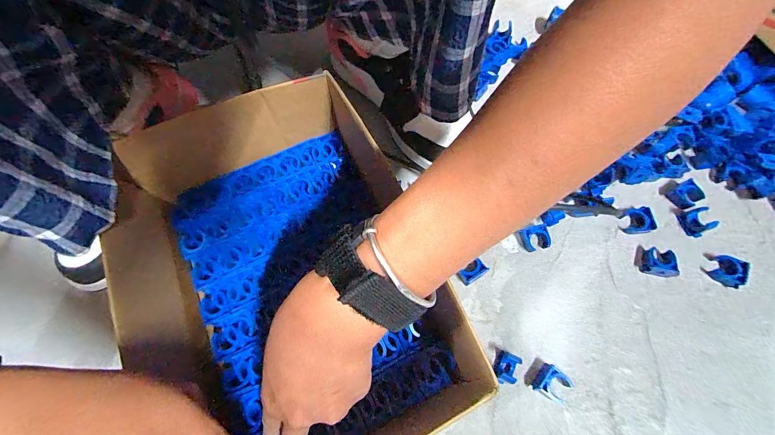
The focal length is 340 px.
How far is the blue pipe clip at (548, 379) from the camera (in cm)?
32.0
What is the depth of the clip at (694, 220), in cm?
36.9
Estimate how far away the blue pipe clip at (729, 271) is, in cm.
35.4
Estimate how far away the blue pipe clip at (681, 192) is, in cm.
38.6
